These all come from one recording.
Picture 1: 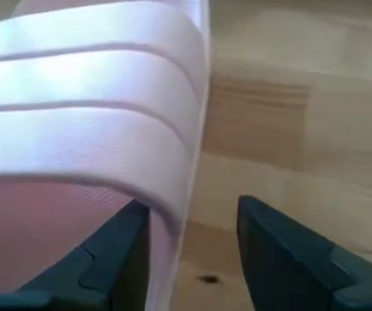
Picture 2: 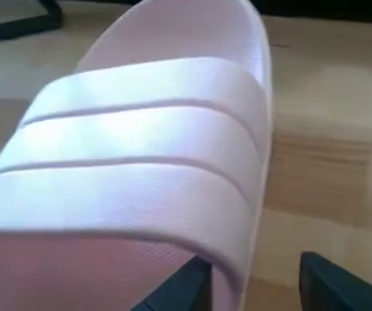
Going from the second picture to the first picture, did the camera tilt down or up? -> down
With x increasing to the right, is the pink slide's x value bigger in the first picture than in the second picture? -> no
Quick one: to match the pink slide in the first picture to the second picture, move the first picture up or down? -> down
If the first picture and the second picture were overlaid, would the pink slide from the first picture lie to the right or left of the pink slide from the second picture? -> left
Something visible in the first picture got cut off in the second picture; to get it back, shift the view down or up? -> down
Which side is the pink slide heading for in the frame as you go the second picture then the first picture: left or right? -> left
